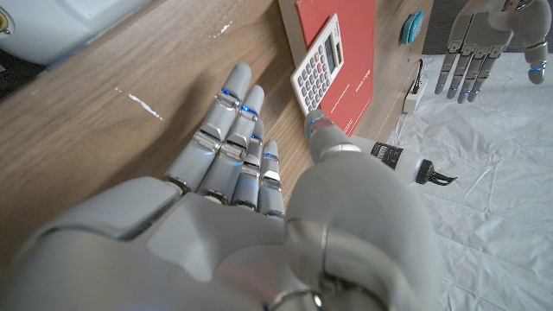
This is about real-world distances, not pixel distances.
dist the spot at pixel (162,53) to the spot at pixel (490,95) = 1.155 m
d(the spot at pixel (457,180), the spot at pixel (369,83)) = 0.590 m
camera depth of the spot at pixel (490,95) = 0.769 m
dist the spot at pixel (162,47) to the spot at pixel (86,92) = 0.050 m
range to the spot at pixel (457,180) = 0.653 m
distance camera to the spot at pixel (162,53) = 0.130 m
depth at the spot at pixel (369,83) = 0.335 m
